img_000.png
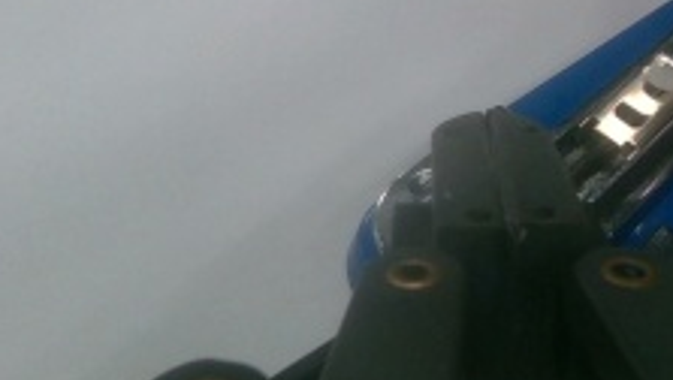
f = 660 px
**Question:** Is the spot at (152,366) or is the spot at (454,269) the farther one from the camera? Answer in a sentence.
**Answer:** It's the spot at (152,366).

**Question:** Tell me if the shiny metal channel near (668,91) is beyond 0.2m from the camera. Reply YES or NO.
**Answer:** NO

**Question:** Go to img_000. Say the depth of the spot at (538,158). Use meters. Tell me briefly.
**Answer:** Approximately 0.090m.

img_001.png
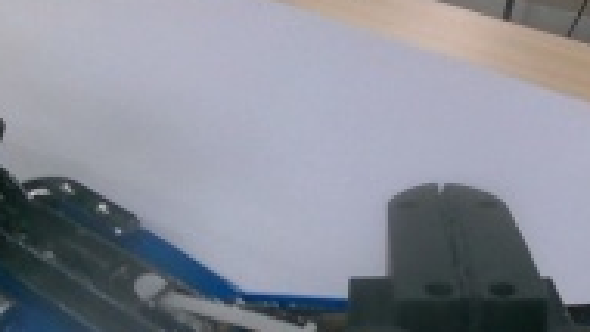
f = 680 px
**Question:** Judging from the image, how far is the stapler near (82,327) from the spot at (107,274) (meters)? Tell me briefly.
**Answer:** 0.015m

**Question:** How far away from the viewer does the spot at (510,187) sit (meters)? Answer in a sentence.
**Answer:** The depth is 0.246m.

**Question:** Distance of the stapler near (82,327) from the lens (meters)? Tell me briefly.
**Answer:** Maybe 0.180m.

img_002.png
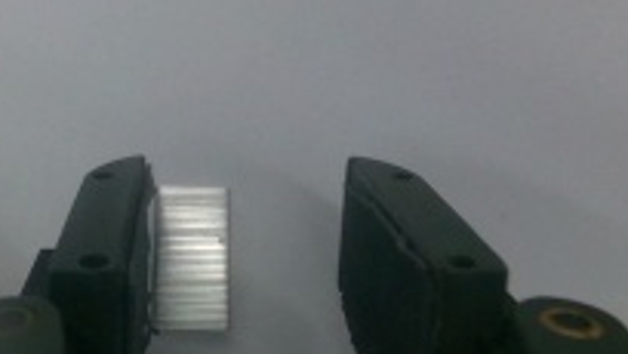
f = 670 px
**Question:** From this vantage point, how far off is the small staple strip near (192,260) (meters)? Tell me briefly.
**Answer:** 0.107m or so.

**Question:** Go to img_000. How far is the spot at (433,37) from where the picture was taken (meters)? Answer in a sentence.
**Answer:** It's about 0.182m away.

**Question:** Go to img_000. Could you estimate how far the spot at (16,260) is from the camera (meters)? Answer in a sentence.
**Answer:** The depth is 0.145m.

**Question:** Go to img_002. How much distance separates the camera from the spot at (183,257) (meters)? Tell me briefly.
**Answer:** Approximately 0.106m.

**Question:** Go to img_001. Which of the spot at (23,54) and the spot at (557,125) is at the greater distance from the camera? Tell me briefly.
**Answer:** the spot at (23,54)

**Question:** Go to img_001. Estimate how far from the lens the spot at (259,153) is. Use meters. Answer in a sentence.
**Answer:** It's about 0.270m away.

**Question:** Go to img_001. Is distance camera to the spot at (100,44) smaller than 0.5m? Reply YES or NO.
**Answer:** YES

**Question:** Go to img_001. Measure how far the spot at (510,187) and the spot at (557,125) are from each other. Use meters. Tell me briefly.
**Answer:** About 0.051m apart.

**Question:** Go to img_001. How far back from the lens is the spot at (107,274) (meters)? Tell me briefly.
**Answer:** Maybe 0.185m.

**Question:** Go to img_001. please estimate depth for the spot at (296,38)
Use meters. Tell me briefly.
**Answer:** Roughly 0.349m.

